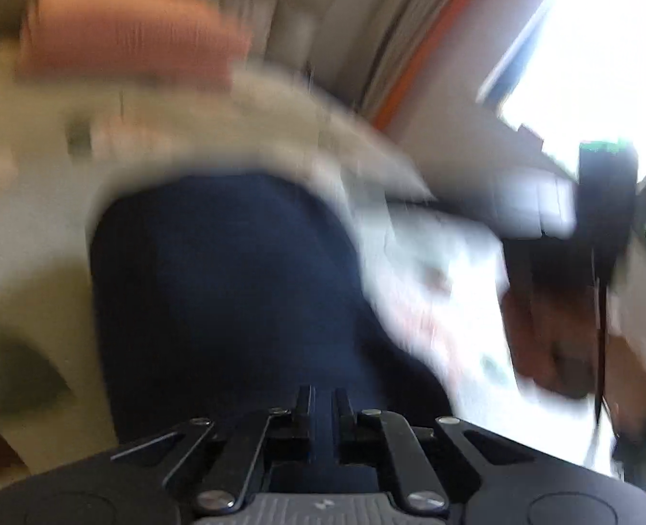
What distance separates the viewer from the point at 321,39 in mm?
1829

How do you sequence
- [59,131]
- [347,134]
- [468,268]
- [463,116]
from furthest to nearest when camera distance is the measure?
1. [463,116]
2. [347,134]
3. [468,268]
4. [59,131]

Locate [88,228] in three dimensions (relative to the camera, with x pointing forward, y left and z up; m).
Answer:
(0.309, 0.236, 0.042)

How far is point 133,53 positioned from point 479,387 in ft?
3.29

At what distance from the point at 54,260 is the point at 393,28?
2.09 meters

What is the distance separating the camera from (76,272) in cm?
26.6

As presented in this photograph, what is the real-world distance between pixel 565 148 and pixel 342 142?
4.208 feet

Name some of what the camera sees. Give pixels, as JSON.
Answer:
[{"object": "bright window", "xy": [614, 54]}, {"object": "navy garment", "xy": [230, 280]}]

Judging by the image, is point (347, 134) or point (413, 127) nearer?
point (347, 134)

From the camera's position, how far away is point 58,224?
0.959ft

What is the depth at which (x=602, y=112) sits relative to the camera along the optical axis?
126.5cm

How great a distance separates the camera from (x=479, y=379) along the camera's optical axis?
421 millimetres

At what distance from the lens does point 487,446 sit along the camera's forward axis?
0.253 ft

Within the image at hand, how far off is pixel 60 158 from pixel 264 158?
1.148ft

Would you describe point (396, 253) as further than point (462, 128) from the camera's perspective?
No

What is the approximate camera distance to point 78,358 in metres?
0.21

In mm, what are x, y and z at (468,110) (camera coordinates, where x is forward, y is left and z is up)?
(1702, -768, 833)

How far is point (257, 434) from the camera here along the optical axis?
0.272 feet
